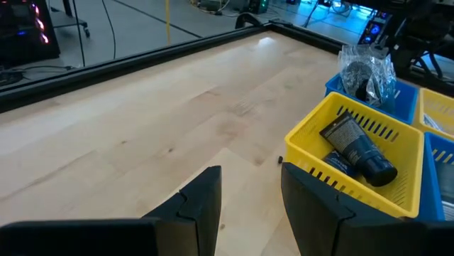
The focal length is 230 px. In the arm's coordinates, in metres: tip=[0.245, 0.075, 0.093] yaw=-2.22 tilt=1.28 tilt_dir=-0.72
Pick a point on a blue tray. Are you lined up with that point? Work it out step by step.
Blue tray: at (406, 91)
Going straight down, the gripper lands: below the image
Error right in the image ≈ 0.298 m
Error up in the image ≈ 0.264 m
Image right, in the arm's axes = (cos(yaw), sin(yaw)) = (cos(-2.22), sin(-2.22)) = (-0.605, -0.797)
Image up, in the arm's axes = (-sin(yaw), cos(yaw)) = (0.797, -0.605)
Move = error right × image right + error up × image up = 0.298 × (-0.605, -0.797) + 0.264 × (0.797, -0.605) = (0.030, -0.397) m
New position = tip + move = (0.245, 0.075) + (0.030, -0.397) = (0.275, -0.322) m
Distance to move = √(0.030² + (-0.397)²) = 0.398 m
Lined up (within 0.02 m)? 0.398 ≥ 0.02, so no
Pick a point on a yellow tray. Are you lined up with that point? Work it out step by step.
Yellow tray: at (398, 139)
Going straight down, the gripper lands: below the image
Error right in the image ≈ 0.208 m
Error up in the image ≈ 0.135 m
Image right, in the arm's axes = (cos(yaw), sin(yaw)) = (cos(-2.22), sin(-2.22)) = (-0.605, -0.797)
Image up, in the arm's axes = (-sin(yaw), cos(yaw)) = (0.797, -0.605)
Move = error right × image right + error up × image up = 0.208 × (-0.605, -0.797) + 0.135 × (0.797, -0.605) = (-0.018, -0.247) m
New position = tip + move = (0.245, 0.075) + (-0.018, -0.247) = (0.227, -0.172) m
Distance to move = √((-0.018)² + (-0.247)²) = 0.248 m
Lined up (within 0.02 m)? 0.248 ≥ 0.02, so no
